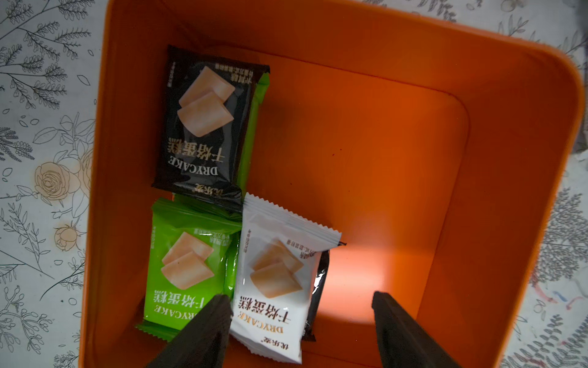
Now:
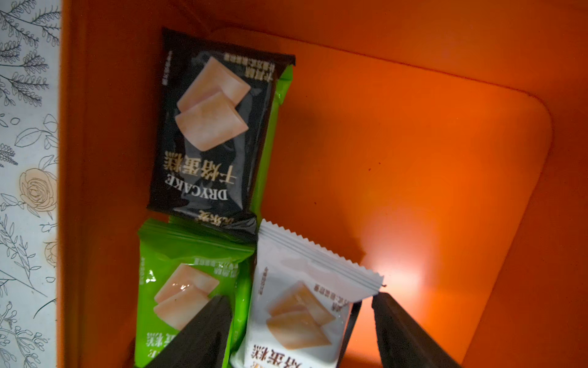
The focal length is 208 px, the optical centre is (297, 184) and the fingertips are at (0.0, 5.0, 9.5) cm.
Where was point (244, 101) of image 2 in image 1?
[230, 98]
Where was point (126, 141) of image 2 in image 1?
[139, 129]
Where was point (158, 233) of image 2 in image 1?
[167, 208]
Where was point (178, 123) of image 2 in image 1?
[179, 115]
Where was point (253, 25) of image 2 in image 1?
[237, 43]
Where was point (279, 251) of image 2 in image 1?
[260, 217]
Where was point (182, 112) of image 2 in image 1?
[182, 107]
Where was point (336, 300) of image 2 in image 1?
[303, 250]
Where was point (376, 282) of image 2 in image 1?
[336, 237]
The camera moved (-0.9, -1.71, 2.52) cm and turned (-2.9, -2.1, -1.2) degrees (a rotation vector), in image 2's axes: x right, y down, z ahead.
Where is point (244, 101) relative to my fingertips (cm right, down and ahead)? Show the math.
Match in image 1: (230, 98)
Lens distortion: small, but non-square pixels can throw off triangulation
Estimated depth ≈ 8.1 cm
Right of the camera = (x − centre x) × depth ÷ focal length = (244 − 297) × 8.1 ÷ 208 = -2.1 cm
Down from the camera = (y − centre y) × depth ÷ focal length = (101 − 184) × 8.1 ÷ 208 = -3.2 cm
Offset = (right, down, depth) − fingertips = (-2.1, -3.2, 8.1) − (0.0, 5.0, 9.5) = (-2.1, -8.2, -1.4) cm
Between the fingers? no
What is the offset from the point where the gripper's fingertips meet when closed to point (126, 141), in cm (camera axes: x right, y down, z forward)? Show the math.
Match in image 1: (139, 129)
Lens distortion: small
Without the rotation = (139, 129) rotated by (2.9, 2.1, 1.2) degrees = (150, 116)
Disparity in y = 116 − 141 = -25 px
Pixels from centre = 116 − 184 = -68 px
Depth = (focal length × move down − pixels from centre × move ahead) ÷ disparity = (208 × (-1.71) − (-68) × 2.52) ÷ (-25) = (-355.68 − (-171.36)) ÷ (-25) = -184.32 ÷ (-25) = 7.4 cm
Right of the camera = (x − centre x) × depth ÷ focal length = (126 − 297) × 7.4 ÷ 208 = -6.1 cm
Down from the camera = (y − centre y) × depth ÷ focal length = (141 − 184) × 7.4 ÷ 208 = -1.5 cm
Offset = (right, down, depth) − fingertips = (-6.1, -1.5, 7.4) − (0.0, 5.0, 9.5) = (-6.1, -6.5, -2.1) cm
Between the fingers? no
